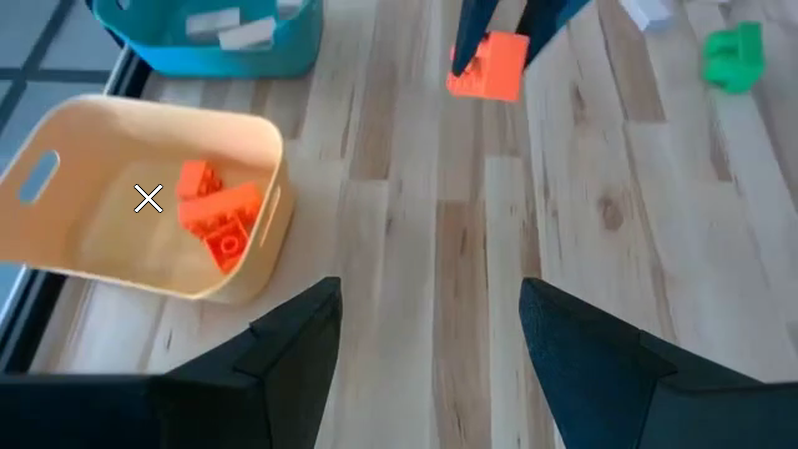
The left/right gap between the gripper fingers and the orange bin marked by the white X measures 0.25m to the left.
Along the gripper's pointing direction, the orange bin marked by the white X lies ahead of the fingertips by 0.26m.
